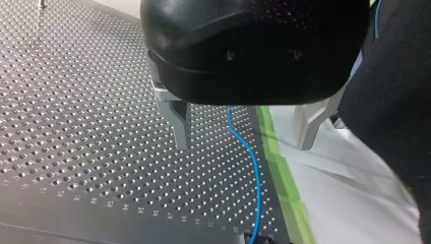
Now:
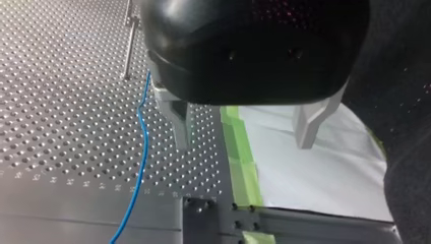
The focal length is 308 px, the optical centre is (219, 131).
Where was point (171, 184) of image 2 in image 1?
[230, 218]
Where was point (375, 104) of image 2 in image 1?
[403, 150]
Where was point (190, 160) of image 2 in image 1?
[244, 195]
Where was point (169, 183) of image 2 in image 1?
[229, 217]
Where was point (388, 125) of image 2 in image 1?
[417, 172]
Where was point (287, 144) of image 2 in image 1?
[327, 185]
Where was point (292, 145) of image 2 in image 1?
[332, 186]
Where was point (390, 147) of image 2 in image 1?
[420, 194]
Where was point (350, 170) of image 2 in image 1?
[387, 214]
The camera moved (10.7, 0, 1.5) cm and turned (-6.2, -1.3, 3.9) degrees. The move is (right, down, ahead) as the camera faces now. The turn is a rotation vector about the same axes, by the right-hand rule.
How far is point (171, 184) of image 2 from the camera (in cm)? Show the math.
Match in image 1: (230, 218)
Lens distortion: small
Corrected for the turn = (230, 218) rotated by (6.2, 1.3, -3.9) degrees = (241, 182)
Parallax in x = 241 - 171 = 70 px
Pixels from centre = 241 - 219 = 22 px
Depth = (focal length * move right - pixels from centre * move ahead) / parallax = (308 * 10.7 - 22 * 1.5) / 70 = (3295.6 - 33) / 70 = 3262.6 / 70 = 46.6 cm
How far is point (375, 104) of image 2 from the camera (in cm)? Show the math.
Match in image 1: (403, 150)
Lens distortion: small
Corrected for the turn = (403, 150) rotated by (6.2, 1.3, -3.9) degrees = (413, 104)
Parallax in x = 413 - 375 = 38 px
Pixels from centre = 413 - 219 = 194 px
Depth = (focal length * move right - pixels from centre * move ahead) / parallax = (308 * 10.7 - 194 * 1.5) / 38 = (3295.6 - 291) / 38 = 3004.6 / 38 = 79.1 cm
